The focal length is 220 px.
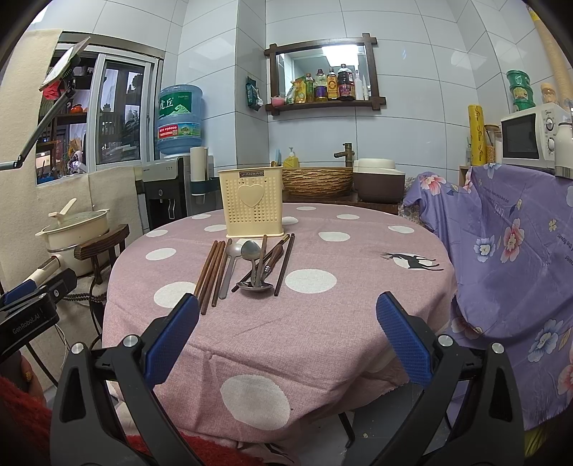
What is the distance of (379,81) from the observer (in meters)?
1.048

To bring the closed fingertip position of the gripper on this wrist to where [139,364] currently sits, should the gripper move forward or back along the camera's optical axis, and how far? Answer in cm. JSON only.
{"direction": "back", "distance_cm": 7.5}

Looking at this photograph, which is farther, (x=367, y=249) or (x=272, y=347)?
(x=367, y=249)

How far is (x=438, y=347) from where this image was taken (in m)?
0.058

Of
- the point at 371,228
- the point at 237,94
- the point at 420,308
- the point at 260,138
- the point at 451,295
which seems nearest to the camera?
the point at 420,308

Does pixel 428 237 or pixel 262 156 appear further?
pixel 262 156

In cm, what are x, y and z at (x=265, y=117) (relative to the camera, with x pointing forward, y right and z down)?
(134.0, -14.8, -76.9)

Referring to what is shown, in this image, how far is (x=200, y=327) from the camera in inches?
8.10

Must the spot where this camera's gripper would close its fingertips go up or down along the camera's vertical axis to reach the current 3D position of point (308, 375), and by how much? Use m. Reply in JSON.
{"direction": "down", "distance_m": 0.089}

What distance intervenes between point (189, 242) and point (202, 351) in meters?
0.338

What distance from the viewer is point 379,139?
1.174m

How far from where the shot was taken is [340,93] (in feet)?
3.521

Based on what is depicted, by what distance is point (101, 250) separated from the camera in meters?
0.459

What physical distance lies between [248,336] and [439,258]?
348mm

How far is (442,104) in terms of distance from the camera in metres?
0.941

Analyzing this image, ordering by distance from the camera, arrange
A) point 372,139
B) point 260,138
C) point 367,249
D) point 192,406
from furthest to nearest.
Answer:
point 260,138
point 372,139
point 367,249
point 192,406

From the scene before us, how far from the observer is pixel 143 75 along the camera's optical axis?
87.5 centimetres

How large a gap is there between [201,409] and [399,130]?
1.454 metres

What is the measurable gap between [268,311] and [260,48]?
5.417 ft

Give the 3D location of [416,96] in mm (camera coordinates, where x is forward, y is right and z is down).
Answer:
(995, 795, -832)

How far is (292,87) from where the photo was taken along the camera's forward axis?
1.189 m

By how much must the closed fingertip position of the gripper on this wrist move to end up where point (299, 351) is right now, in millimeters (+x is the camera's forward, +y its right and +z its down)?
(47, 10, 71)

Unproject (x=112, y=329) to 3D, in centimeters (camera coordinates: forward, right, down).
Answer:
(19.5, -22.4, 12.5)

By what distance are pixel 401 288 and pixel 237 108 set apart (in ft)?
3.797

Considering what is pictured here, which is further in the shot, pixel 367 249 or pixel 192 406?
pixel 367 249

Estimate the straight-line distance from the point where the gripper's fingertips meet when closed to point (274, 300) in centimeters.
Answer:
13.5

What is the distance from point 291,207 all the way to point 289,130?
2.571ft
